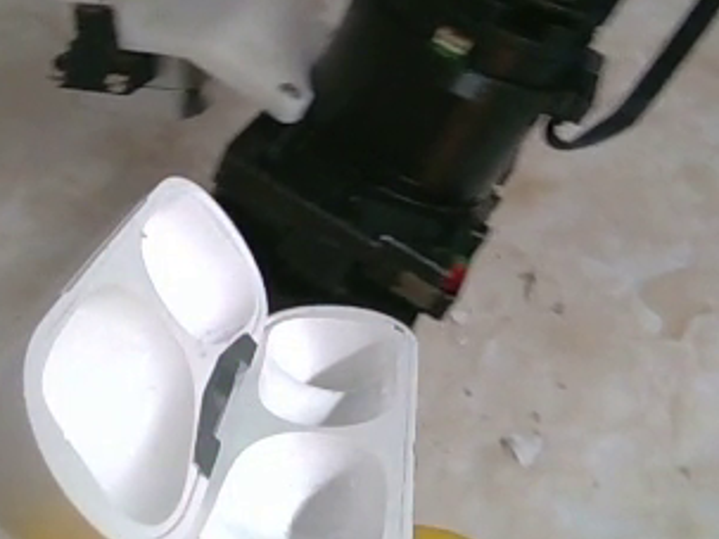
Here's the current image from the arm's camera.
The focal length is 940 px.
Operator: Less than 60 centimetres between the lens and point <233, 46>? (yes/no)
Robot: Yes
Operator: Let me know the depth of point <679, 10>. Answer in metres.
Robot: The camera is 0.561 metres from point <679, 10>.
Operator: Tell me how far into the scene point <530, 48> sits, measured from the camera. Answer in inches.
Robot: Somewhere near 8.2 inches.
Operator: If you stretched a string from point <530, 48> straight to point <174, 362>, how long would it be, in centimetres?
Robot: Just about 14.0 centimetres.
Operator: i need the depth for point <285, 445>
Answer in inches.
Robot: Around 3.6 inches.
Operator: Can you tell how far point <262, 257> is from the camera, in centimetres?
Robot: Close to 24.6 centimetres.
